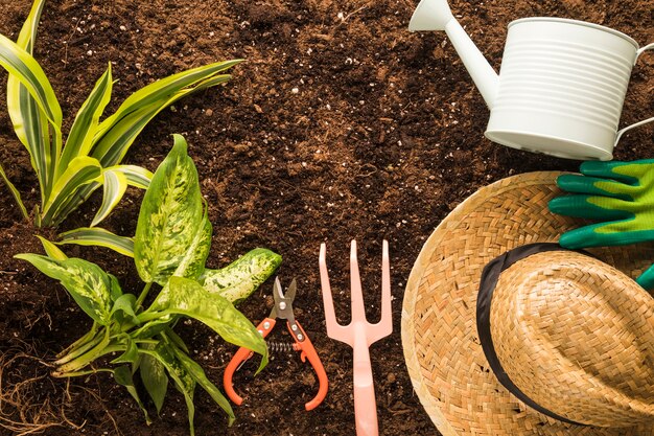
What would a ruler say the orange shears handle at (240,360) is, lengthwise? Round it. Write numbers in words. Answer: ten centimetres
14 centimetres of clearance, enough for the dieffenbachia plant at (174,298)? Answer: no
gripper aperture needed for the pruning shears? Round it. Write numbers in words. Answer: nine centimetres
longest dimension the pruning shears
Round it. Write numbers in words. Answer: fifteen centimetres
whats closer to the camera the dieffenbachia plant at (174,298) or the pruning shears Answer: the dieffenbachia plant
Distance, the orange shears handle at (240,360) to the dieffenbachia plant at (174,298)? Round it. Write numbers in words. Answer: nineteen centimetres
